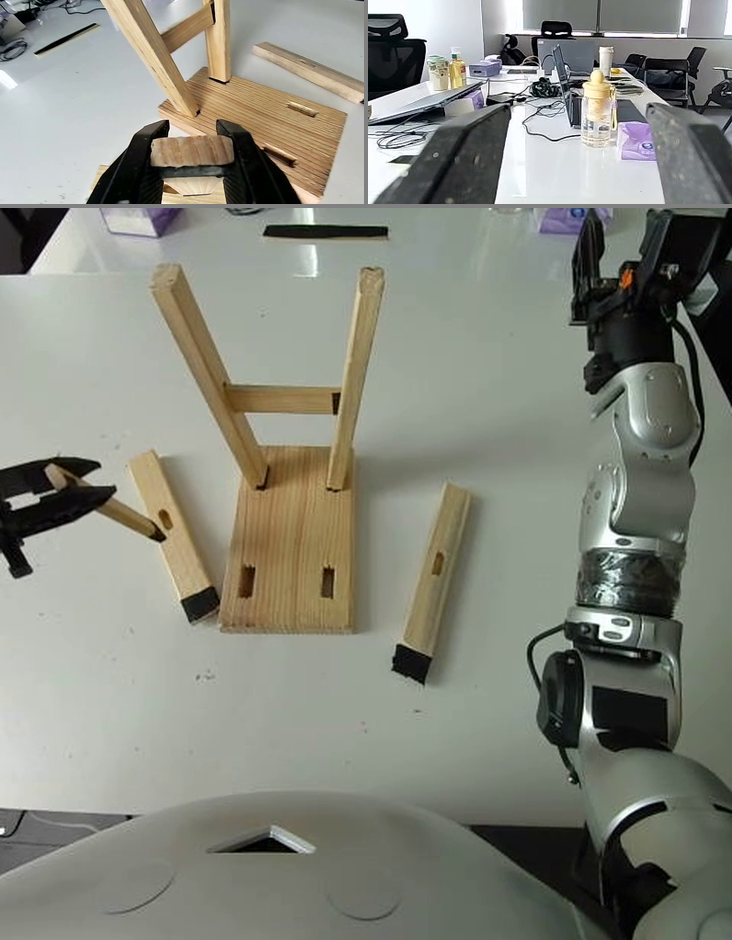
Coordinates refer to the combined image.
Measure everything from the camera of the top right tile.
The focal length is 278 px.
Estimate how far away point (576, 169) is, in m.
0.571
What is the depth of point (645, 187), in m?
0.511
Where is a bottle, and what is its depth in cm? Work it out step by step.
Location: (595, 108)
Endpoints: (599, 68), (599, 147)
Size in pixels = 147 - 68 = 79 px
True size ≈ 19.1 cm
Distance = focal length · true size / size in pixels = 278 · 19.1 / 79 = 67.2 cm
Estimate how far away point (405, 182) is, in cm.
6.0
